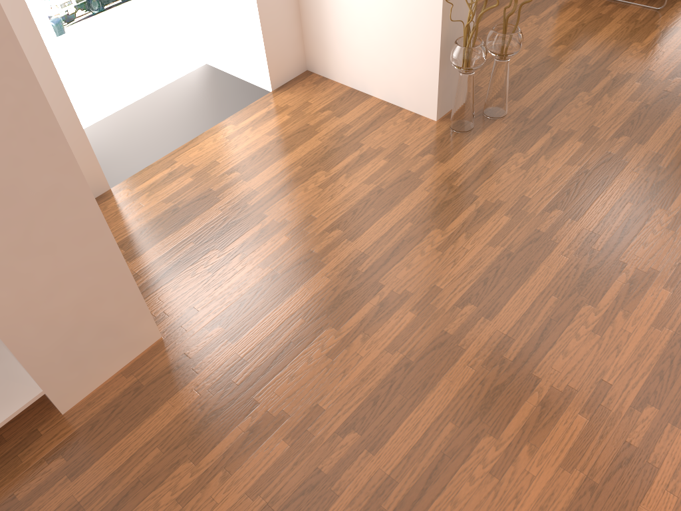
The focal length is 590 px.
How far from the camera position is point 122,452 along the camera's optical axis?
2.27 meters

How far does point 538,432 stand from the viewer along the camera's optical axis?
7.22 feet

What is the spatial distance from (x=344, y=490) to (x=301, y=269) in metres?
1.11

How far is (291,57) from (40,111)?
2.52m

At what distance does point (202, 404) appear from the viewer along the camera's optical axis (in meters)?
2.39

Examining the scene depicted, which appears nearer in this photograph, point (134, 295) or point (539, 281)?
point (134, 295)

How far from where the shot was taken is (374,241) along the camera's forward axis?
9.72 feet

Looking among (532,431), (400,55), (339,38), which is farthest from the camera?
(339,38)

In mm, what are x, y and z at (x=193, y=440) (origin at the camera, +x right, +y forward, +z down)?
(-570, 2280, 716)

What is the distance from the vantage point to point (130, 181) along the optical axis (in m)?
3.45

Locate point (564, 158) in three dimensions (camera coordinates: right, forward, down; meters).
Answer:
(1.26, 3.31, -0.54)

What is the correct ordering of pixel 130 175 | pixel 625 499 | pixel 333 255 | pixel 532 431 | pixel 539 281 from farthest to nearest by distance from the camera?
pixel 130 175 > pixel 333 255 > pixel 539 281 > pixel 532 431 > pixel 625 499

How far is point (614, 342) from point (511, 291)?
1.55 feet

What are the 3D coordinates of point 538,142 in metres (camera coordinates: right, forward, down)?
(1.15, 3.44, -0.66)

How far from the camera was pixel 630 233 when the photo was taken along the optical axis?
9.43 feet

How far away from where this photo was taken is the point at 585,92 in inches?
148

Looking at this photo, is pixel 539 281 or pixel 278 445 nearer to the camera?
pixel 278 445

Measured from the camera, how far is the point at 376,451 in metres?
2.20

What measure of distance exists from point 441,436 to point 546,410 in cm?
42

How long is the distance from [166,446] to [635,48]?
3.92 m

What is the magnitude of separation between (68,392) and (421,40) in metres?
2.57

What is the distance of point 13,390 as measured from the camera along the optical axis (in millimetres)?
2279

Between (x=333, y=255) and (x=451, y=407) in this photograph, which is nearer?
(x=451, y=407)
